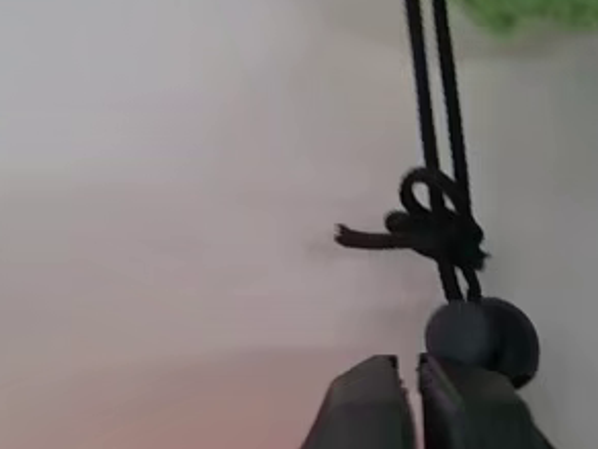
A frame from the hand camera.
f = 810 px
- Please give distance of point (281, 267) from point (418, 290). (Unit: centimeters)
- 2.4 cm
- depth check: point (492, 437) beyond point (281, 267)?
- no
- If I'm looking through this camera, how far away is point (418, 290)? (Unit: centimeters)
- 13.7 cm
- how far is it point (214, 345) to point (328, 306)
(Unit: centimeters)
- 2.0 cm
- If I'm looking through this camera, how far away is point (248, 218)? (Unit: centimeters)
- 14.5 cm
- What is the distance between the camera and point (328, 306)? (Unit: centimeters)
- 13.6 cm
